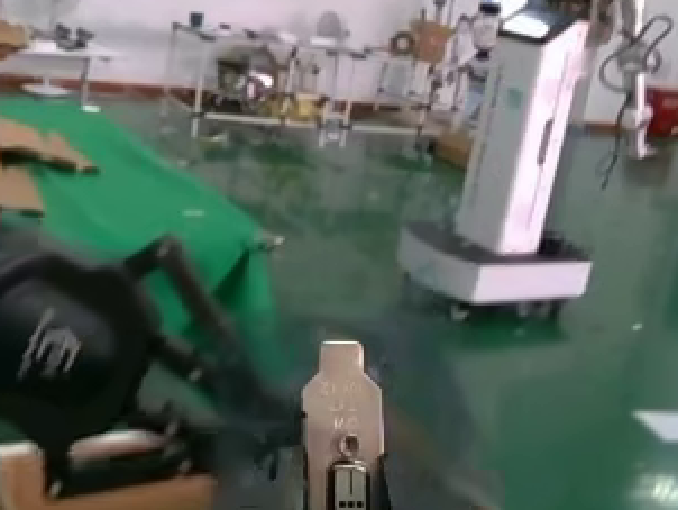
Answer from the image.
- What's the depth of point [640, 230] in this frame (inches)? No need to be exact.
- 199 inches
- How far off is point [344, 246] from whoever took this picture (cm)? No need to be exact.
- 408 centimetres
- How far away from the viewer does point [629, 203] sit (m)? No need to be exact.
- 5.67 metres
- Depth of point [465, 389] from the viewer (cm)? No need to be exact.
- 287 centimetres
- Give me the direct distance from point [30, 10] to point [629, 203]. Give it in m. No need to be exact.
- 4.24 metres
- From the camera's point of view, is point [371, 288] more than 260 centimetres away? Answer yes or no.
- Yes
